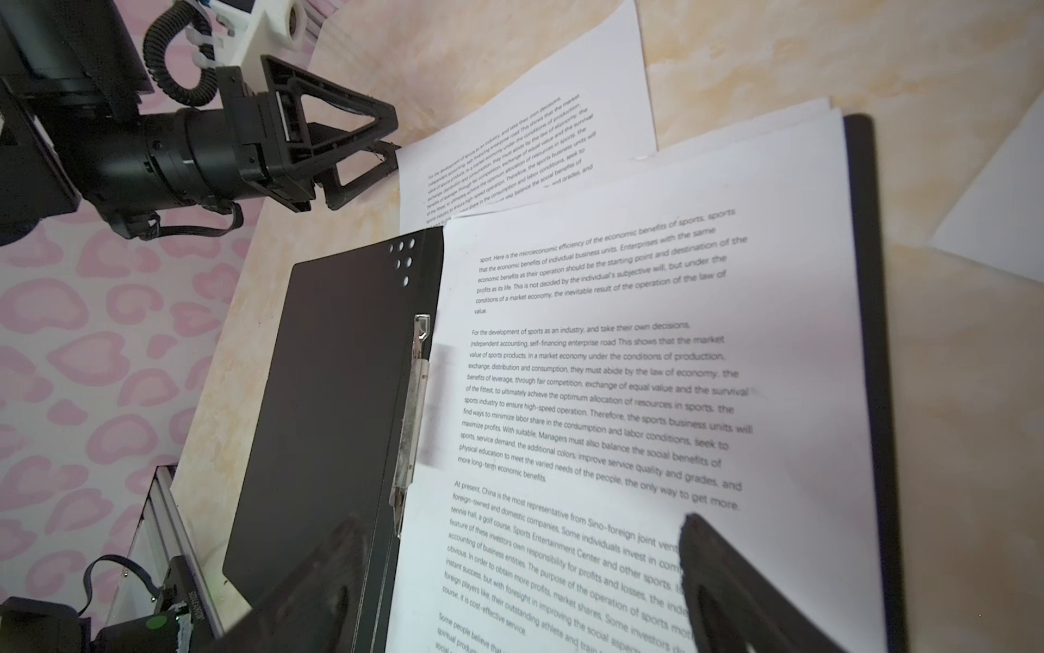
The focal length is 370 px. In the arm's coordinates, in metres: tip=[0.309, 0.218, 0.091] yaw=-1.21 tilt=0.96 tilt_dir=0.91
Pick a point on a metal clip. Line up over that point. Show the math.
Metal clip: pixel (422, 320)
Spot straight below the gripper: (627, 502)
Gap right in the picture ≈ -0.128 m
Gap up in the picture ≈ 0.100 m
Picture right, in the arm's axes = (cos(yaw), sin(yaw)) = (cos(-1.21), sin(-1.21)) = (0.353, -0.936)
Picture up, in the arm's axes = (-sin(yaw), cos(yaw)) = (0.936, 0.353)
Move = gap right × picture right + gap up × picture up = -0.128 × (0.353, -0.936) + 0.100 × (0.936, 0.353) = (0.048, 0.155) m
Target = tip + move = (0.309, 0.218) + (0.048, 0.155) = (0.357, 0.373) m
Length of the move = √(0.048² + 0.155²) = 0.162 m
Lined up before the move (within 0.02 m)? 0.162 ≥ 0.02, so no
